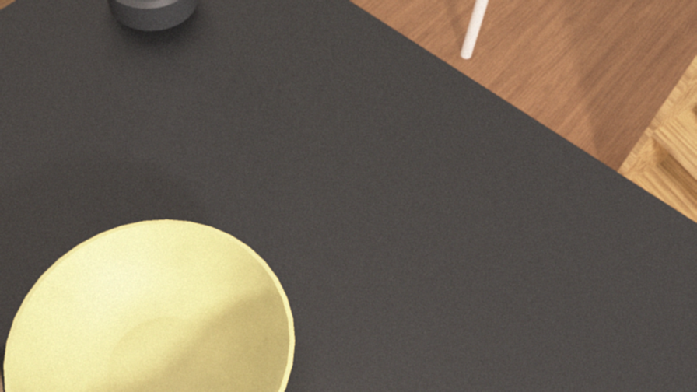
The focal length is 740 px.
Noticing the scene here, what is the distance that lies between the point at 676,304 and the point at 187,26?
48.5 centimetres

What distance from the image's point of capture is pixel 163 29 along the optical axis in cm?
67.7

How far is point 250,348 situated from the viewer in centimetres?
50.9

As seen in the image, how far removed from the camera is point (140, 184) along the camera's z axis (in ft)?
1.938

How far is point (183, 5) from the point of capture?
26.41 inches

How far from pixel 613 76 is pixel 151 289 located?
5.542 ft

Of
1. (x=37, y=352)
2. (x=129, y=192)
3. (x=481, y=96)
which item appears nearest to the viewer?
(x=37, y=352)

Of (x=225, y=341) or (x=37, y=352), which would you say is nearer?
(x=37, y=352)

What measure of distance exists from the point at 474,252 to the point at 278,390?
0.668ft

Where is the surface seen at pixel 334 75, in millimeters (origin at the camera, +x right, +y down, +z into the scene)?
(-13, -110, 669)

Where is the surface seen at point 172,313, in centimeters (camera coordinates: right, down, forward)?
(-12.6, 8.4, 52.9)

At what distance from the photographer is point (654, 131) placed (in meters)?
1.529

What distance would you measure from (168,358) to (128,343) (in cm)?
3.1

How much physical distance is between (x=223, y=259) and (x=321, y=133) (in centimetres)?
16.2

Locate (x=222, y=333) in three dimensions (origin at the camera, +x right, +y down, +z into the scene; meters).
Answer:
(-0.089, 0.097, 0.523)

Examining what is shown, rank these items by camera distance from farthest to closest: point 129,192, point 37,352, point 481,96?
point 481,96 → point 129,192 → point 37,352

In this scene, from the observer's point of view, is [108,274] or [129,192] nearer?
[108,274]

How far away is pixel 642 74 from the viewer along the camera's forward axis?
1.957 m

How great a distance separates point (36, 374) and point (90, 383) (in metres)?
0.038

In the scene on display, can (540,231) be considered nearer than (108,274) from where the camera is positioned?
No

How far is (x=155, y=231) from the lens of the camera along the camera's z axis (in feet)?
1.692

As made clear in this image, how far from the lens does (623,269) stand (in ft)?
1.912

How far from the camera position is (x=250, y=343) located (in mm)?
511
